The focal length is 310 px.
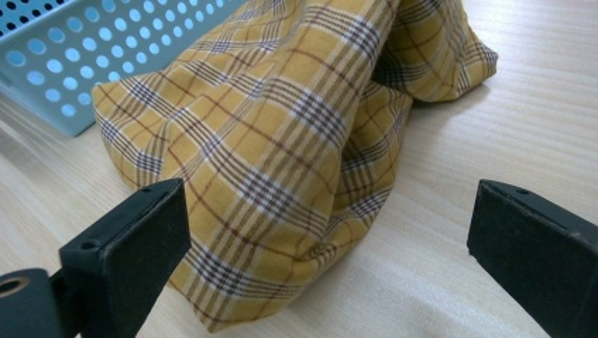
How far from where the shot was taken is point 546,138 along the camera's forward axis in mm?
178

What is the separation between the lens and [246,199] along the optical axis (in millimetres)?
101

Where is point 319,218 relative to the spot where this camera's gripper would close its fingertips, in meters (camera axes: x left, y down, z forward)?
(0.001, 0.011, 0.008)

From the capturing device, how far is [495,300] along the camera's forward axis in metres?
0.134

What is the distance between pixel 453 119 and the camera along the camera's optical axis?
0.199 metres

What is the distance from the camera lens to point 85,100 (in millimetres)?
249

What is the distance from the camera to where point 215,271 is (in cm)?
10.2

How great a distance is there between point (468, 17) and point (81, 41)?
12.48 inches

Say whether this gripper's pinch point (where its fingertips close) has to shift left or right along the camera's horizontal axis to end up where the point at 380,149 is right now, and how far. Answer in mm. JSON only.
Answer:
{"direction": "right", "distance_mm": 33}

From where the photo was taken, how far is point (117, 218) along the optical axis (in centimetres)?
6.7

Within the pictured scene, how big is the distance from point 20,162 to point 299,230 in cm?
26.8

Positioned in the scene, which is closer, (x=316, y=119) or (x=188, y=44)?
(x=316, y=119)

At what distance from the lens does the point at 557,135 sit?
0.585ft

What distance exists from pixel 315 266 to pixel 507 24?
0.858 ft

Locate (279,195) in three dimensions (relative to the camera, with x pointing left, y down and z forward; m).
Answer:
(0.006, 0.008, 0.101)

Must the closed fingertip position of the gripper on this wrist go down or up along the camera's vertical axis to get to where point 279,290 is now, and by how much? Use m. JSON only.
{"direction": "down", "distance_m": 0.036}

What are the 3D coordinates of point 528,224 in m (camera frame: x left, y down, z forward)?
(-0.053, 0.013, 0.070)

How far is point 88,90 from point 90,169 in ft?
0.225

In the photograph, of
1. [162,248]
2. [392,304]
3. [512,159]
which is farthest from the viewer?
[512,159]

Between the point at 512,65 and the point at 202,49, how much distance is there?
0.222 meters

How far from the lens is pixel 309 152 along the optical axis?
10.3 centimetres

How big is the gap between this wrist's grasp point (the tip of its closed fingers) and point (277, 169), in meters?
0.021

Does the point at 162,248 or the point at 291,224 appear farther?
the point at 291,224

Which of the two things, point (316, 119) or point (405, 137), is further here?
point (405, 137)

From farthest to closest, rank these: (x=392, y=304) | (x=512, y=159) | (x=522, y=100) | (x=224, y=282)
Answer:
(x=522, y=100) > (x=512, y=159) > (x=392, y=304) > (x=224, y=282)

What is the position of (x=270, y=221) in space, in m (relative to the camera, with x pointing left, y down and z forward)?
(0.009, 0.017, 0.101)

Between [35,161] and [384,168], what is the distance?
27.2 centimetres
